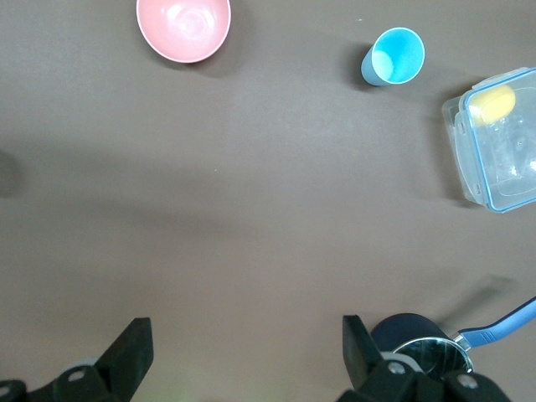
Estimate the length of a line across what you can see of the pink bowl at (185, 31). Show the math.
True span ≈ 12.6 cm
Edge pixels: (141, 31), (228, 31)
Apparent span = 228 − 141 = 87 px
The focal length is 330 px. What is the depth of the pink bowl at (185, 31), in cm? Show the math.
Distance from the camera = focal length × true span / apparent span = 330 × 12.6 / 87 = 47.8 cm
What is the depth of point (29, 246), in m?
0.57
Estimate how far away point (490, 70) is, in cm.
54.5
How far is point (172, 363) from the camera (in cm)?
63.1
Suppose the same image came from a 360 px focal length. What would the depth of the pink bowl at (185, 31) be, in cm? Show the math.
Distance from the camera = focal length × true span / apparent span = 360 × 12.6 / 87 = 52.1 cm
